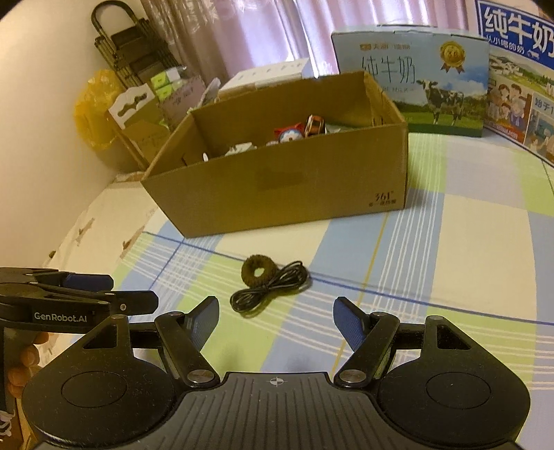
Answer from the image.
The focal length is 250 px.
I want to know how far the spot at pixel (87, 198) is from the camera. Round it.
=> About 132 cm.
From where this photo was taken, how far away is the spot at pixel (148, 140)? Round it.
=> I'd estimate 108 cm.
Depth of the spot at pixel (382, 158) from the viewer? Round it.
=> Roughly 25 cm.
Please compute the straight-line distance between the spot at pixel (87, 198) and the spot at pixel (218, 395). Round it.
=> About 177 cm apart.
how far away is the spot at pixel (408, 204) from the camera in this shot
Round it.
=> Maybe 31 cm.
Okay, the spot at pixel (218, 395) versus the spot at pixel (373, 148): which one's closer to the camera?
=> That's the spot at pixel (218, 395).
